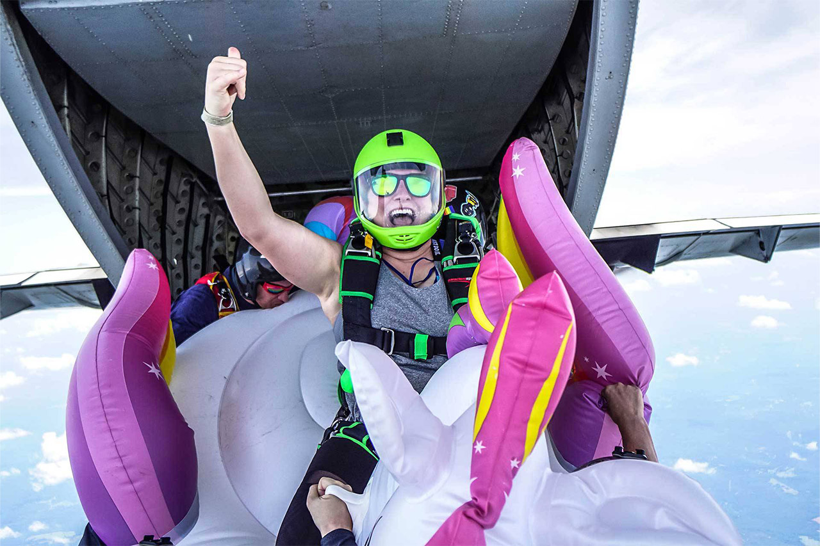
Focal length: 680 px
<question>Measure the width of the green helmet at (398, 189) from the image. I need it in m.</question>
<answer>Approx. 0.22 m.</answer>
<question>What depth would a depth sensor at the camera report for the green helmet at (398, 189), in m?</question>
<answer>Approx. 1.65 m.</answer>
